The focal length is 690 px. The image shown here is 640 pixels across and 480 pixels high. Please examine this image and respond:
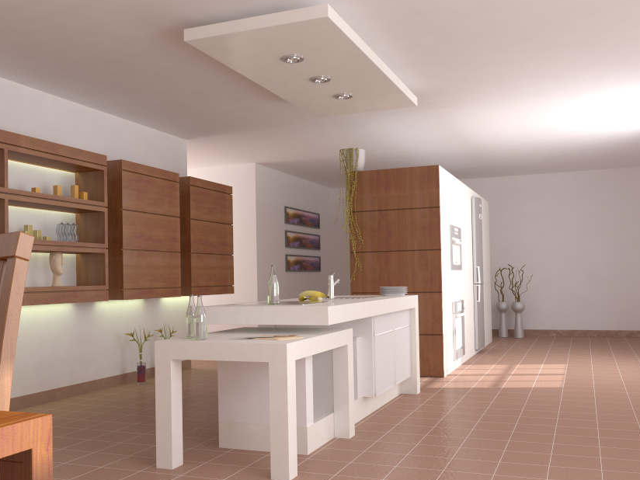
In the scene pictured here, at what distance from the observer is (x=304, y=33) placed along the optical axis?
3990 millimetres

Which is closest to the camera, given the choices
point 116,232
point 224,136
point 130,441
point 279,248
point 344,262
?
point 130,441

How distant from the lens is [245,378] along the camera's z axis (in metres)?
3.83

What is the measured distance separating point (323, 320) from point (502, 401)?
217 centimetres

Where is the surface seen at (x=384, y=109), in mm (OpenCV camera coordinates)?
(538, -1094, 5854)

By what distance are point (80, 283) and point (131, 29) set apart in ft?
7.67

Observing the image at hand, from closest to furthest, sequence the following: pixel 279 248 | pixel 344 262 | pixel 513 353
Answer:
pixel 513 353 → pixel 279 248 → pixel 344 262

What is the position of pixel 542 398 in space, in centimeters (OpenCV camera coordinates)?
(169, 121, 525)

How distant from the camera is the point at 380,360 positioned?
4704 mm

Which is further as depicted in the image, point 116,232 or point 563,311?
point 563,311

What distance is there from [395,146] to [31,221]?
4417 mm

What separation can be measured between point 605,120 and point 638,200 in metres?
3.68

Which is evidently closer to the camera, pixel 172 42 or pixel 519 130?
pixel 172 42

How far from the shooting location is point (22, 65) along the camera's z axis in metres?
4.87

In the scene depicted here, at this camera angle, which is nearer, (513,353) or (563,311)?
(513,353)

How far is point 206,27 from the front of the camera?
4.02 meters

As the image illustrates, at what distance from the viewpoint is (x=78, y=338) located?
19.0 feet

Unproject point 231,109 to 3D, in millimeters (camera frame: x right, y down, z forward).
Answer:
(-810, -1181, 6284)

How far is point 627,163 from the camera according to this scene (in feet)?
32.6

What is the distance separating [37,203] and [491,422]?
3485 millimetres

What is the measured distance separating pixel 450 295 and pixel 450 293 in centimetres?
2

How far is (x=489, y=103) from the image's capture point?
630cm

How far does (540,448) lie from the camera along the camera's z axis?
375cm
